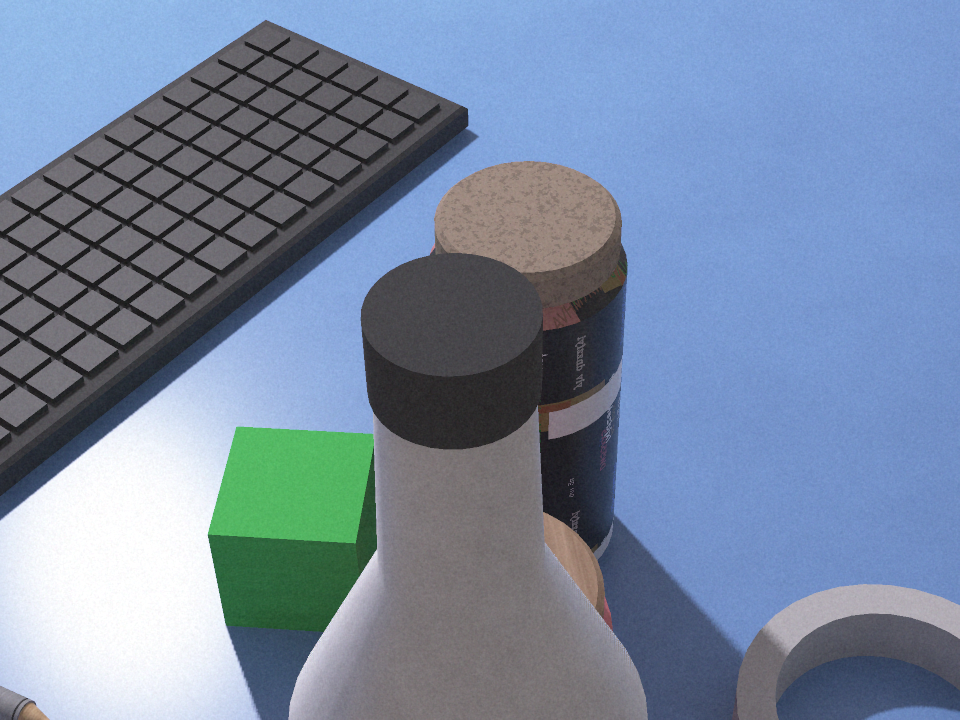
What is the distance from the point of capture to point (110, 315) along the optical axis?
706mm

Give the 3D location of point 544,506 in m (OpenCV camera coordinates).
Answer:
(0.022, 0.050, 0.582)

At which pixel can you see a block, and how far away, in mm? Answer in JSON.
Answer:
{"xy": [292, 525], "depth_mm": 576}

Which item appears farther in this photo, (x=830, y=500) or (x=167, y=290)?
(x=167, y=290)

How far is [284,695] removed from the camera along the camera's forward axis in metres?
0.588

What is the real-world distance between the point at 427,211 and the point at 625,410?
0.497 ft

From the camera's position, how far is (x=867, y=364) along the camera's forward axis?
69.9cm

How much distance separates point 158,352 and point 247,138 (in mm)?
141

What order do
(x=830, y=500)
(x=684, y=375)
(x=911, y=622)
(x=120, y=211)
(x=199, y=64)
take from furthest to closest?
(x=199, y=64), (x=120, y=211), (x=684, y=375), (x=830, y=500), (x=911, y=622)

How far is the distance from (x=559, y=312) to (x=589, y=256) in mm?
20

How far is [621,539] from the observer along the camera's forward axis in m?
0.635

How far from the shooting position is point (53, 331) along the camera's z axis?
2.287 feet

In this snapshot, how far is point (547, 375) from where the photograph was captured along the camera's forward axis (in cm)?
53.8

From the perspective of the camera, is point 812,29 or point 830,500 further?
point 812,29

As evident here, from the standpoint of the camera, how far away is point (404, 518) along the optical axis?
29.9cm

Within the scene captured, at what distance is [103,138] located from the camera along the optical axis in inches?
31.33

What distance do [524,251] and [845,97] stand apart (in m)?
0.365

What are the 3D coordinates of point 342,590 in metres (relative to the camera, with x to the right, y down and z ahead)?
(-0.047, 0.080, 0.589)
